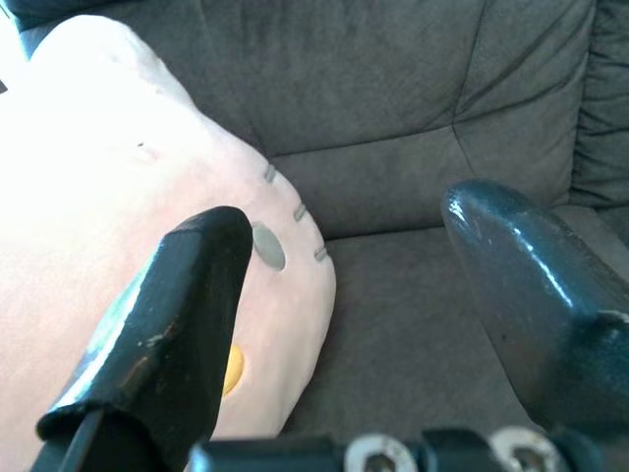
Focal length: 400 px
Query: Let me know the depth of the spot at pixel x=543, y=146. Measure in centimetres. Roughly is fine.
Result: Its depth is about 46 centimetres.
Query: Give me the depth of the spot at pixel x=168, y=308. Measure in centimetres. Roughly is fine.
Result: The spot at pixel x=168, y=308 sits about 6 centimetres away.
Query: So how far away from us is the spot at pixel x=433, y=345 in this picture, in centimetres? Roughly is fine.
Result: Roughly 36 centimetres from the viewpoint.
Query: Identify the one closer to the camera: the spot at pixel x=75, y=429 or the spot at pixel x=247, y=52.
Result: The spot at pixel x=75, y=429 is nearer.
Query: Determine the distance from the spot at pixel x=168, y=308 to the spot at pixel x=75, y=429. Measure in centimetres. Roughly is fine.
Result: I'd say 2 centimetres.
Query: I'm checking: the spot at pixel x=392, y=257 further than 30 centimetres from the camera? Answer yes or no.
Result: yes
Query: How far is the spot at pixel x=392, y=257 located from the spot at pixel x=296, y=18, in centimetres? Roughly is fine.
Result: I'd say 29 centimetres.
